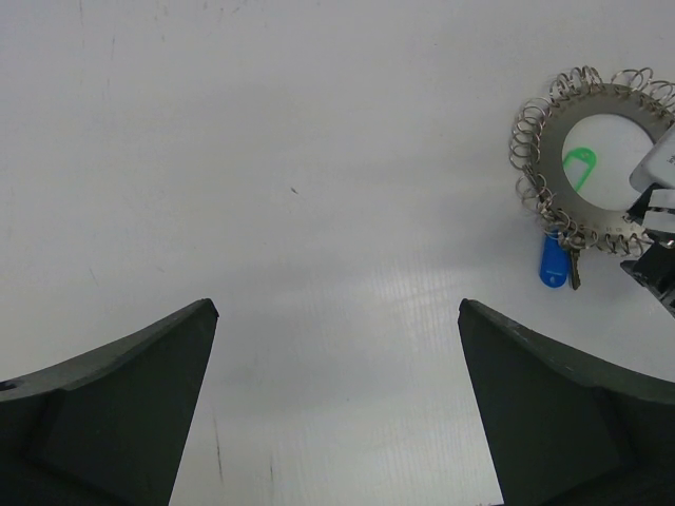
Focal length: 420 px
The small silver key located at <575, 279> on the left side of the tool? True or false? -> False
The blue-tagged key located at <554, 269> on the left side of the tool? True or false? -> False
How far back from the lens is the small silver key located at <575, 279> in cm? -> 33.0cm
